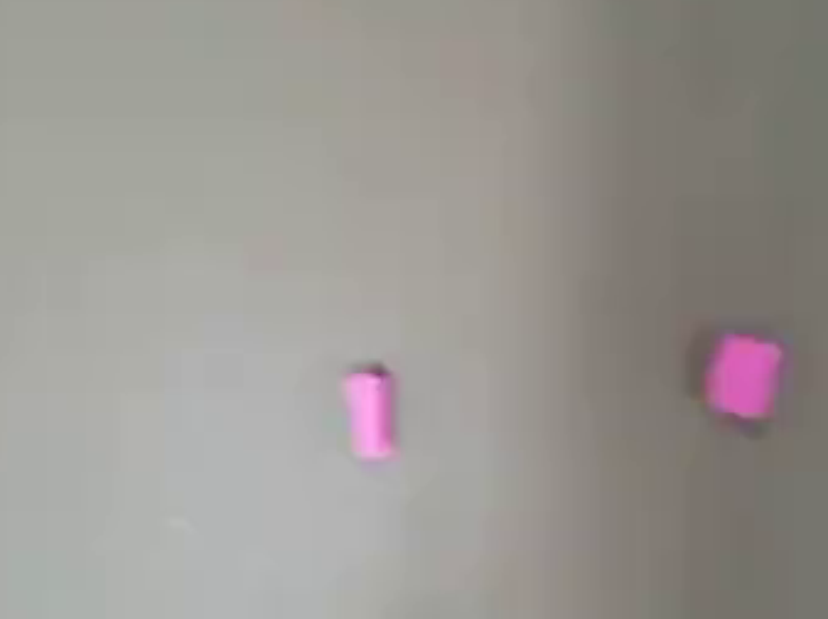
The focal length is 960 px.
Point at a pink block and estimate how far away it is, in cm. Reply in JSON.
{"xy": [743, 369], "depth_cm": 40.7}
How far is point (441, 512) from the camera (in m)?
0.440
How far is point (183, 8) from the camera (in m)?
0.413
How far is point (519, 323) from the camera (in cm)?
42.5
